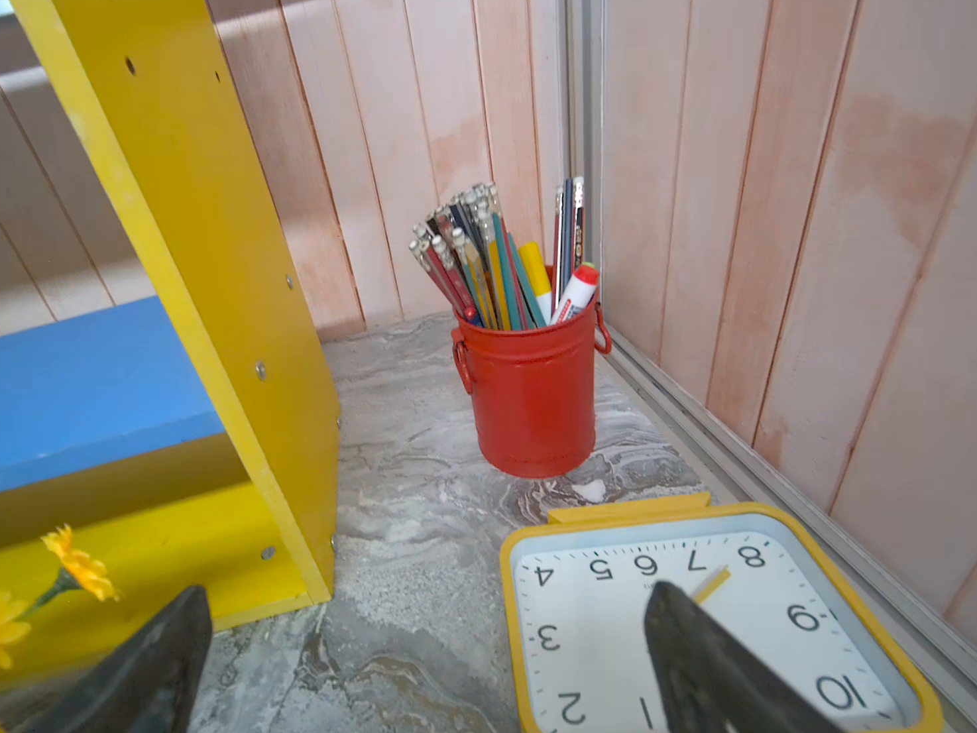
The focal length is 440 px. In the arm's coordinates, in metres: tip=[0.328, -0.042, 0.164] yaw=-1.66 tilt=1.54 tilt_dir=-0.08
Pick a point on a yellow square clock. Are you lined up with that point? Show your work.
Yellow square clock: pixel (606, 639)
Going straight down, the gripper lands: below the image
Error right in the image ≈ 0.055 m
Error up in the image ≈ 0.063 m
Image right, in the arm's axes = (cos(yaw), sin(yaw)) = (cos(-1.66), sin(-1.66)) = (-0.089, -0.996)
Image up, in the arm's axes = (-sin(yaw), cos(yaw)) = (0.996, -0.089)
Move = error right × image right + error up × image up = 0.055 × (-0.089, -0.996) + 0.063 × (0.996, -0.089) = (0.058, -0.060) m
Target = tip + move = (0.328, -0.042) + (0.058, -0.060) = (0.386, -0.102) m
Length of the move = √(0.058² + (-0.060)²) = 0.083 m
Lined up (within 0.02 m)? 0.083 ≥ 0.02, so no
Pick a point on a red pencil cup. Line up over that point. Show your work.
Red pencil cup: pixel (532, 399)
Going straight down, the gripper lands: below the image
Error right in the image ≈ 0.049 m
Error up in the image ≈ 0.186 m
Image right, in the arm's axes = (cos(yaw), sin(yaw)) = (cos(-1.66), sin(-1.66)) = (-0.089, -0.996)
Image up, in the arm's axes = (-sin(yaw), cos(yaw)) = (0.996, -0.089)
Move = error right × image right + error up × image up = 0.049 × (-0.089, -0.996) + 0.186 × (0.996, -0.089) = (0.181, -0.065) m
Target = tip + move = (0.328, -0.042) + (0.181, -0.065) = (0.509, -0.107) m
Length of the move = √(0.181² + (-0.065)²) = 0.192 m
Lined up to begin with (within 0.02 m)? 0.192 ≥ 0.02, so no
